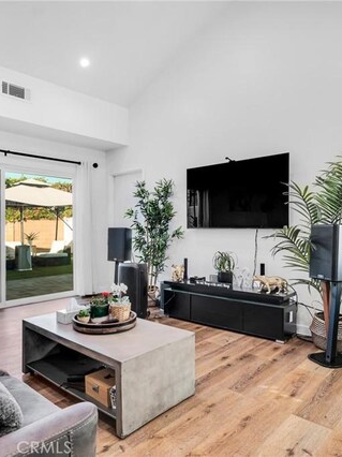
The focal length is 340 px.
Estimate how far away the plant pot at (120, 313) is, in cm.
230.9
